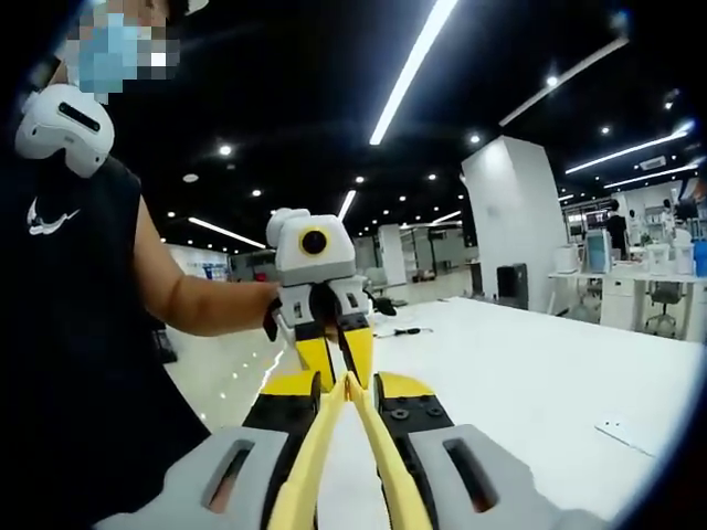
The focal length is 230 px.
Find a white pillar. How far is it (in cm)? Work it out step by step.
Position in the image: (389, 234)
Edge pixels: (388, 226), (396, 284)
Span in pixels = √((396 - 388)² + (284 - 226)²) = 59 px
Real span ≈ 145.2 cm
Depth = focal length × real span / span in pixels = 230 × 145.2 / 59 = 566.0 cm
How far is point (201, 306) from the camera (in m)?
0.303
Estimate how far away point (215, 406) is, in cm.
186.0
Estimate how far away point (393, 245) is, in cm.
560.5
